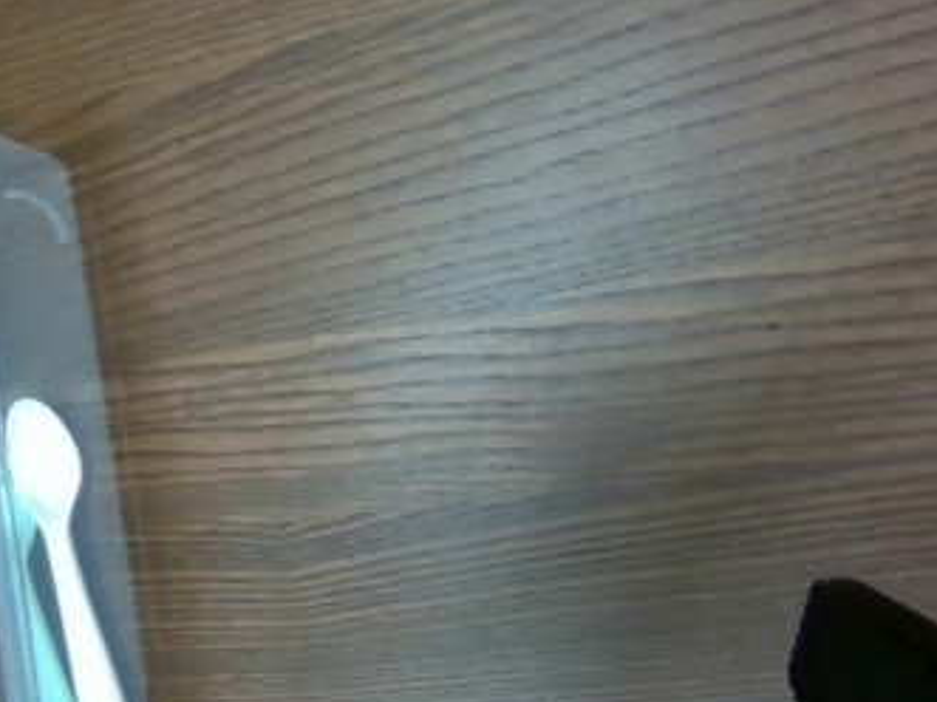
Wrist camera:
required lateral move for the white spoon seen at (43, 445) - left
the white spoon seen at (43, 445) distance along gripper axis - 0.27m
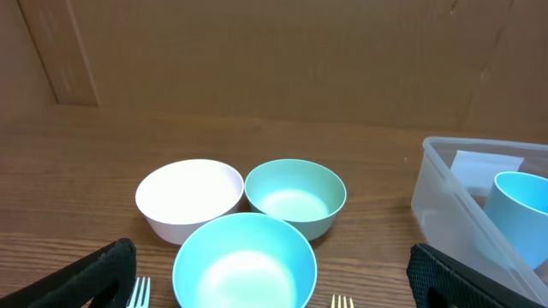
required lateral move for the blue bowl seen at (244, 266) - left
the blue bowl seen at (244, 266) distance along gripper axis - 0.13m
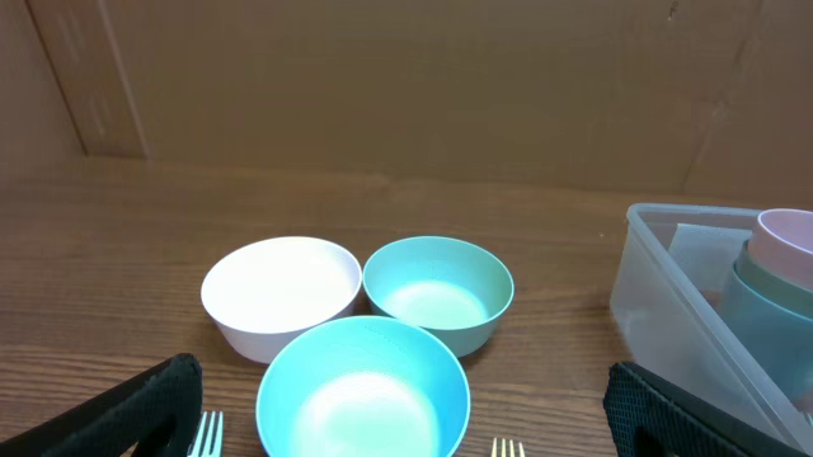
required lateral move for the blue bowl seen at (362, 395) - left
the blue bowl seen at (362, 395) distance along gripper axis - 0.13m
